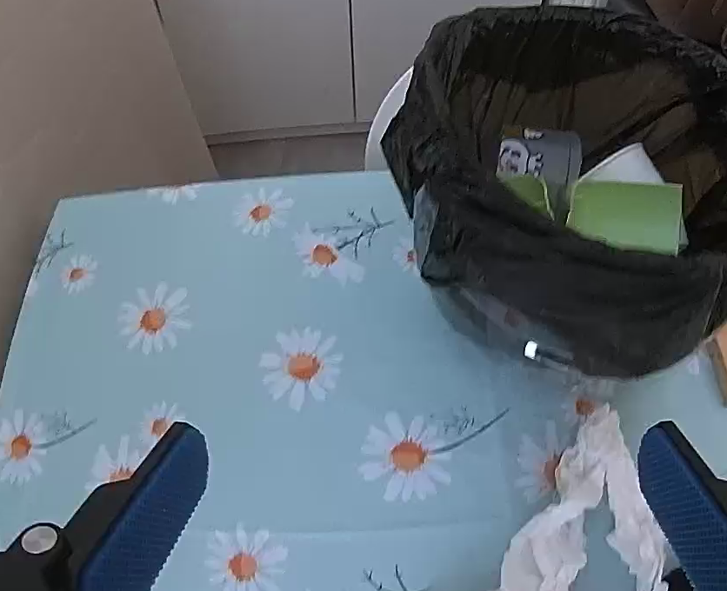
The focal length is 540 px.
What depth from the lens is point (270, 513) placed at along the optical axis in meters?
0.327

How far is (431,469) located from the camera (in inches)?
13.33

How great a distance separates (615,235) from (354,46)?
45.95 inches

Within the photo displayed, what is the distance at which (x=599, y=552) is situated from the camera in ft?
0.978

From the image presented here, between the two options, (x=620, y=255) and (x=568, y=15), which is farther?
(x=568, y=15)

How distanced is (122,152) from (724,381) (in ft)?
2.544

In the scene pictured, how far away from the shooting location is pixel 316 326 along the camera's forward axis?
1.315 feet

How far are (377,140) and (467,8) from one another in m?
0.940

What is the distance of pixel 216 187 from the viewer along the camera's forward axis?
48.5cm

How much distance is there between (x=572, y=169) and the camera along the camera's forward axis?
1.172 ft

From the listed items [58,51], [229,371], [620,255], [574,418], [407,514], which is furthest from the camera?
[58,51]

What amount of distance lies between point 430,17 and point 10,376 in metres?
1.255

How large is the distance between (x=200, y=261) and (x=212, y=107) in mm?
1188

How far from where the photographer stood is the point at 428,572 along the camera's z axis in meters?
0.302

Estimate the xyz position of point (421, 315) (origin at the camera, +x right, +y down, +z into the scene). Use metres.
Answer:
(0.043, 0.015, 0.402)

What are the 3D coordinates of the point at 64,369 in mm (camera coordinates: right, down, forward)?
(-246, 61, 387)

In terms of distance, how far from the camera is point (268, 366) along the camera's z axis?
38.5 centimetres

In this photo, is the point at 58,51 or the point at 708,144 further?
the point at 58,51

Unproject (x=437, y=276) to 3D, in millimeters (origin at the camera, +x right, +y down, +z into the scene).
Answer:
(42, -11, 302)

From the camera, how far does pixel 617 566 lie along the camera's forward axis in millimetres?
292

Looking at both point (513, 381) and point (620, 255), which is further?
point (513, 381)

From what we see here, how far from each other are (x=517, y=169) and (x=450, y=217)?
0.427ft

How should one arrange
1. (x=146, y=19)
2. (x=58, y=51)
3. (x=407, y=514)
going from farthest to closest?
(x=146, y=19), (x=58, y=51), (x=407, y=514)
